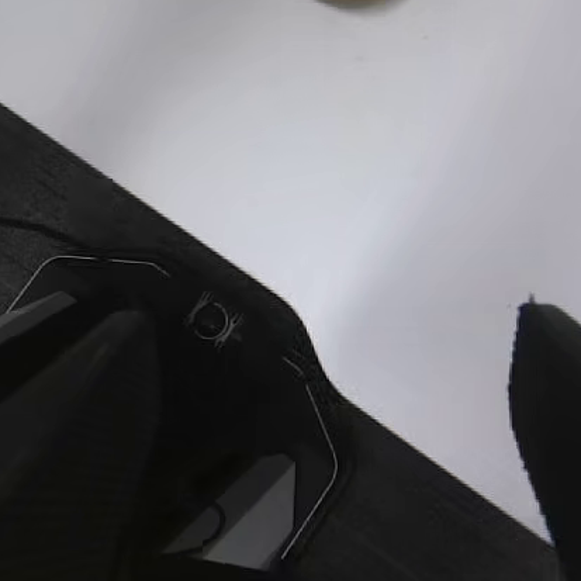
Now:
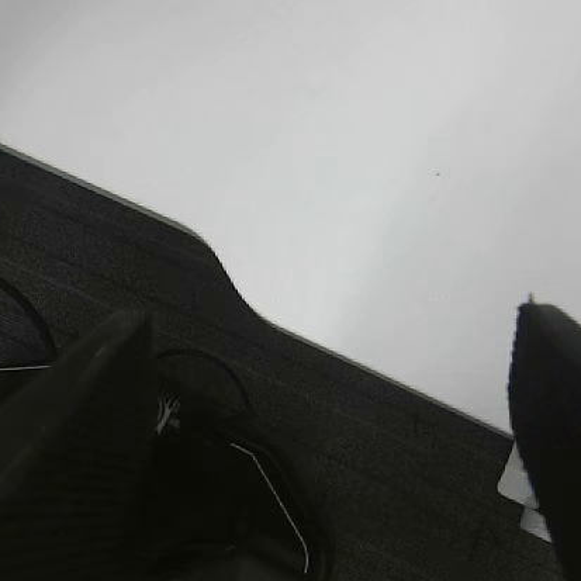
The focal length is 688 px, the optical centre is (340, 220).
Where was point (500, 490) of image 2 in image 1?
hidden
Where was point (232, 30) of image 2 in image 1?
[353, 125]
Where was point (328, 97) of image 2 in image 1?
[431, 212]
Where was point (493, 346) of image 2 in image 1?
hidden
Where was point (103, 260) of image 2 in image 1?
hidden
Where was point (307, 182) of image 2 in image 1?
[399, 290]
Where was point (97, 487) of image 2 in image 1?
on the gripper
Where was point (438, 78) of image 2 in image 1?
[536, 213]
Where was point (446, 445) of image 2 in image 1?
hidden
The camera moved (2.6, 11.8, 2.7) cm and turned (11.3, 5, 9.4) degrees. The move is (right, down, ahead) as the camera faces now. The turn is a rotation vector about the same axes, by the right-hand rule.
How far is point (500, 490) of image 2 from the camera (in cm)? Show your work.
Match in image 1: hidden, so can't triangulate
Depth ~ 91.9 cm
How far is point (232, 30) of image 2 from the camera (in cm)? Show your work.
Match in image 1: (353, 125)
Lens distortion: small
With the camera's turn undone = (353, 125) rotated by (-11.3, -5, -9.4) degrees = (289, 265)
Disparity in y = 265 - 30 = 235 px
Pixels from centre = 265 - 220 = 45 px
Depth = (focal length * move down - pixels from centre * move ahead) / disparity = (688 * 11.8 - 45 * 2.7) / 235 = (8118.4 - 121.5) / 235 = 7996.9 / 235 = 34.0 cm
